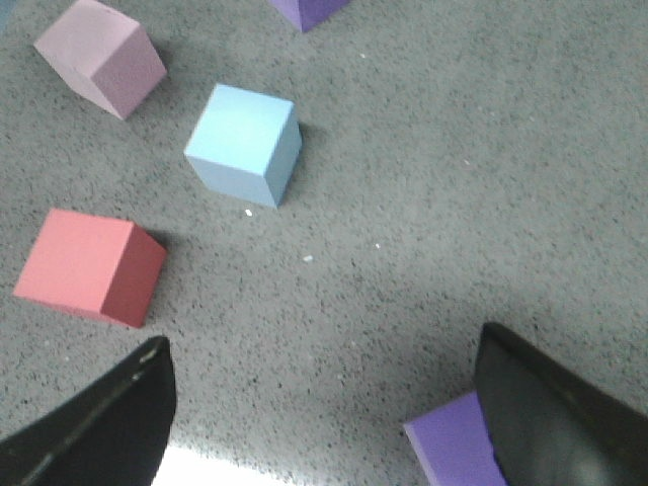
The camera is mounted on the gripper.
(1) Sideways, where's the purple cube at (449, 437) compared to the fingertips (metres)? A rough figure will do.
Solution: 0.06 to the right
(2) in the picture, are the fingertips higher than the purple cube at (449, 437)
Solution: yes
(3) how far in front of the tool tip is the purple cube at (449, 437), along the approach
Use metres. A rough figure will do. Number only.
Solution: 0.11
